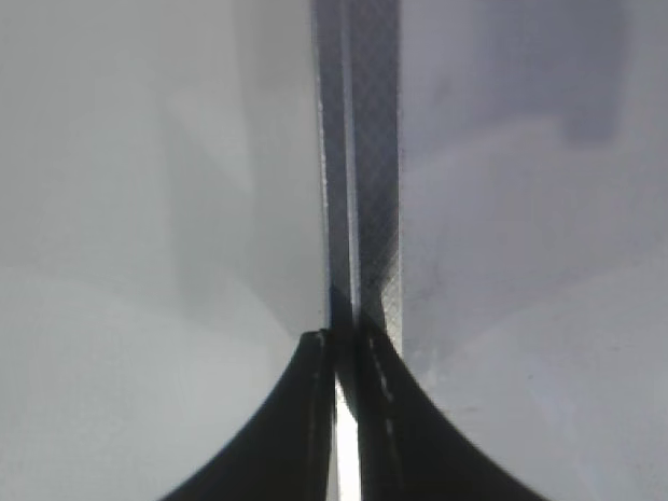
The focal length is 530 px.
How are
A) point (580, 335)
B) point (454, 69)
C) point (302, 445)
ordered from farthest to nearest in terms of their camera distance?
point (580, 335) → point (454, 69) → point (302, 445)

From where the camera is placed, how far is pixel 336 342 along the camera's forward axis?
12.2cm

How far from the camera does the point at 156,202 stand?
0.376ft

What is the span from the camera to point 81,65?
104 mm

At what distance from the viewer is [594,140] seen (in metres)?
0.104

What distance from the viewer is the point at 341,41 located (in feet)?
0.324

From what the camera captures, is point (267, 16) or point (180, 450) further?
point (180, 450)

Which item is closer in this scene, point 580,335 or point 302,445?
point 302,445

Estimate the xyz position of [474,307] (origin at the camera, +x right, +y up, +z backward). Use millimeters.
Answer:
(31, -13, -118)

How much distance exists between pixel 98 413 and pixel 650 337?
13.2 cm

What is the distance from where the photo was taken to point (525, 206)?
0.109m

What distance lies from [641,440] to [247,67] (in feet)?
0.419

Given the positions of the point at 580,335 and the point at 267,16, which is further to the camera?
the point at 580,335

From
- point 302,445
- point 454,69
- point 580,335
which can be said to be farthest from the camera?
point 580,335

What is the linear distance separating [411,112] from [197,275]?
0.195 ft

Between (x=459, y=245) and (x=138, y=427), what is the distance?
9.1cm

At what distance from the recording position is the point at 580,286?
0.116 metres

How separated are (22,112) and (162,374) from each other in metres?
0.066

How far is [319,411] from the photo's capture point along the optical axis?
0.281 ft

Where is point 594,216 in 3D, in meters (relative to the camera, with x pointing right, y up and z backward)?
(0.054, 0.007, -0.110)

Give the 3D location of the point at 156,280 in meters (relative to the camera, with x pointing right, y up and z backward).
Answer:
(-0.040, -0.007, -0.121)

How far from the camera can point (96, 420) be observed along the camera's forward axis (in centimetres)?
13.5

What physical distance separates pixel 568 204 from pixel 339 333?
0.056 meters
